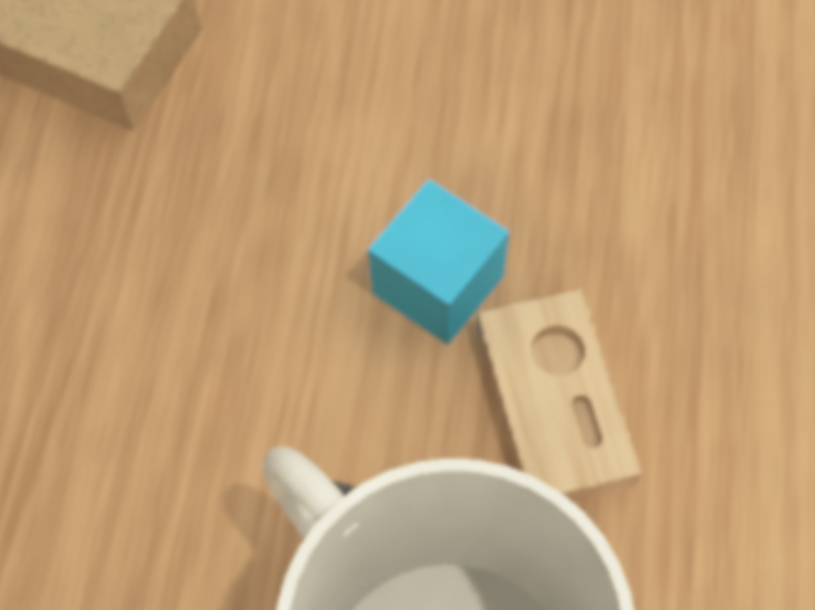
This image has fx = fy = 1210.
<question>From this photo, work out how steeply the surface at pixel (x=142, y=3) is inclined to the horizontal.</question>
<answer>0 deg</answer>
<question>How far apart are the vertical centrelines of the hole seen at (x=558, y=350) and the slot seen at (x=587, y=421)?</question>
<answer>2.8 cm</answer>
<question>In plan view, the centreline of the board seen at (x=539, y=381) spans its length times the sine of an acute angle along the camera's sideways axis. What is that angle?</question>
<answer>11 deg</answer>
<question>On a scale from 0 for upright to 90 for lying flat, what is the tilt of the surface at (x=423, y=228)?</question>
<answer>90 deg</answer>
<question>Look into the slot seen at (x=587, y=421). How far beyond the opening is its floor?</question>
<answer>0.6 cm</answer>
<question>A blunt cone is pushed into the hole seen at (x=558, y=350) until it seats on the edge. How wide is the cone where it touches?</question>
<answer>1.9 cm</answer>
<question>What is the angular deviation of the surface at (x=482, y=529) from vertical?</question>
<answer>0 deg</answer>
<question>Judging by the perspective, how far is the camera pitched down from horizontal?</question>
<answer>65 deg</answer>
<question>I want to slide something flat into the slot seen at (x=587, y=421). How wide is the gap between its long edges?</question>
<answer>0.7 cm</answer>
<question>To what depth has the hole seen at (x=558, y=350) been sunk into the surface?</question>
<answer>0.8 cm</answer>
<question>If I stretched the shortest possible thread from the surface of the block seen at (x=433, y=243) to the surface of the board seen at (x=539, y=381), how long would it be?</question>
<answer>0.4 cm</answer>
